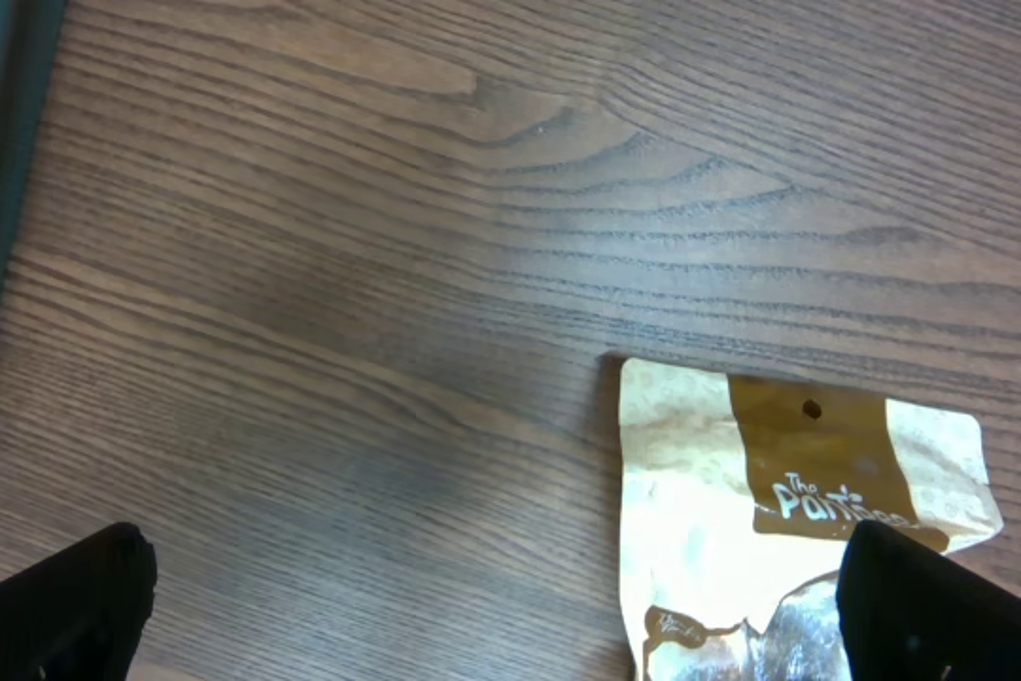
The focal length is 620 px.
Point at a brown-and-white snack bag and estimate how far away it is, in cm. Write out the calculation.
Position in the image: (768, 460)
Endpoints: (621, 520), (1001, 520)
Apparent size = 1001 − 621 = 380 px
Real size ≈ 15.3 cm
Depth = focal length × real size ÷ apparent size = 620 × 15.3 ÷ 380 = 25.0 cm
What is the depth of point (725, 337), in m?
0.254
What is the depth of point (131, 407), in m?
0.260
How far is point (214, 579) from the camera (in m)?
0.268
